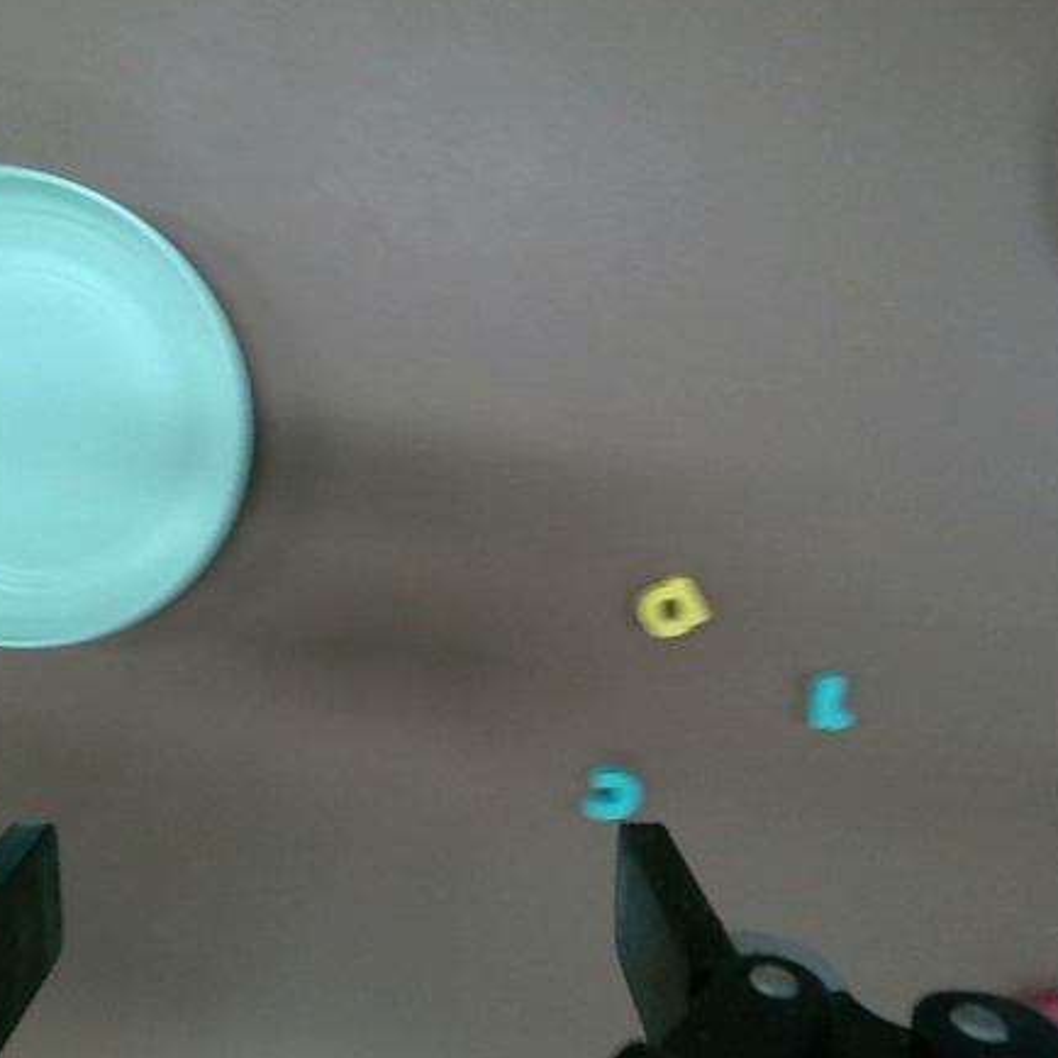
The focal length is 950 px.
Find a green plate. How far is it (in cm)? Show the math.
Pixel: (6, 396)
Endpoints: (1, 166), (1, 644)
Span in pixels = 644 - 166 = 478 px
True span ~ 19.7 cm
Depth = focal length * true span / span in pixels = 950 * 19.7 / 478 = 39.2 cm
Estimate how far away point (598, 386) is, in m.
0.410
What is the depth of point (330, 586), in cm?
42.6
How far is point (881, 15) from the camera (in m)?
0.381
